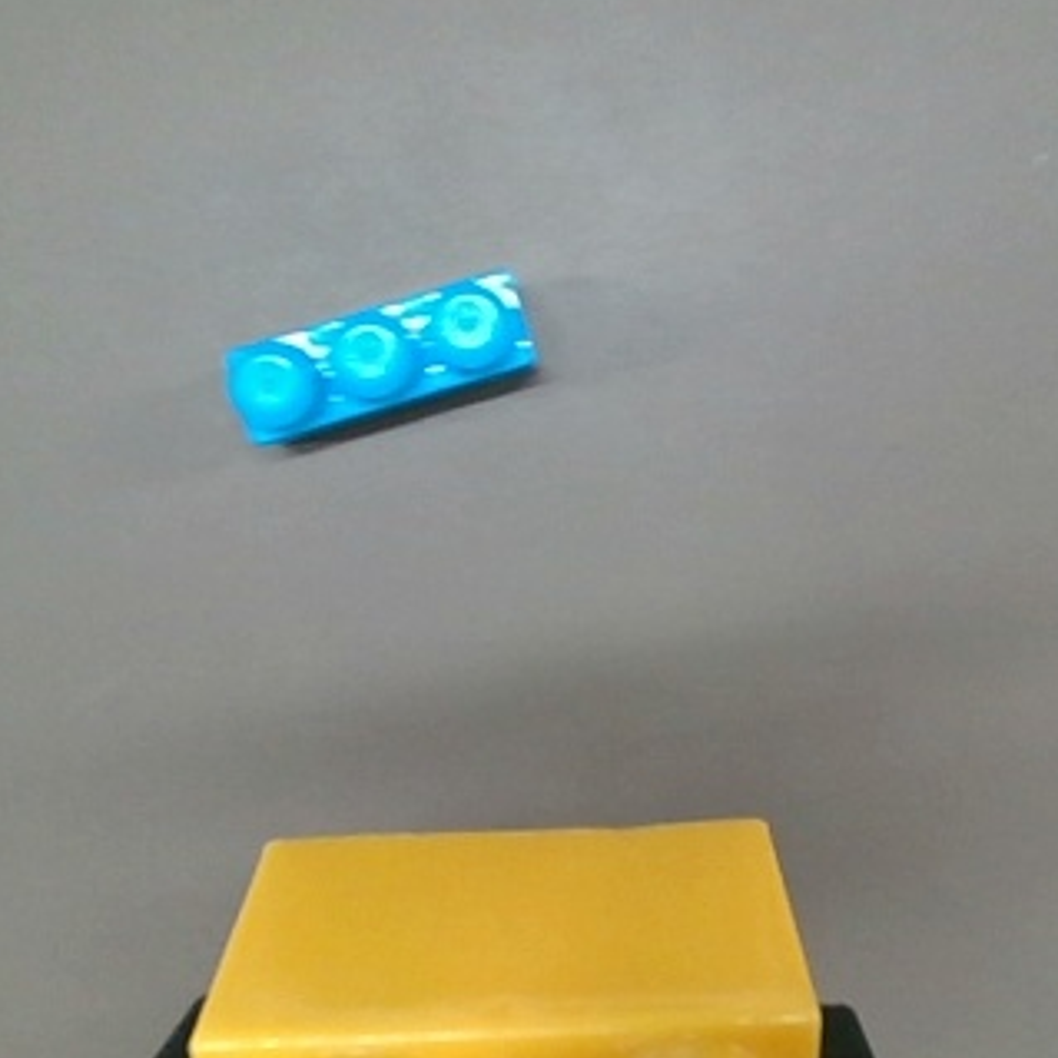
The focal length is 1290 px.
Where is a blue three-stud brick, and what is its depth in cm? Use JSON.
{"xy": [452, 339], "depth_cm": 39.5}
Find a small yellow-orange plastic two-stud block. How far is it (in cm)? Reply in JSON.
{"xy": [482, 1046], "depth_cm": 12.6}
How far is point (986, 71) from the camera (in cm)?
44.1
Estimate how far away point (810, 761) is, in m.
0.466
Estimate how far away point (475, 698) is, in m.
0.460
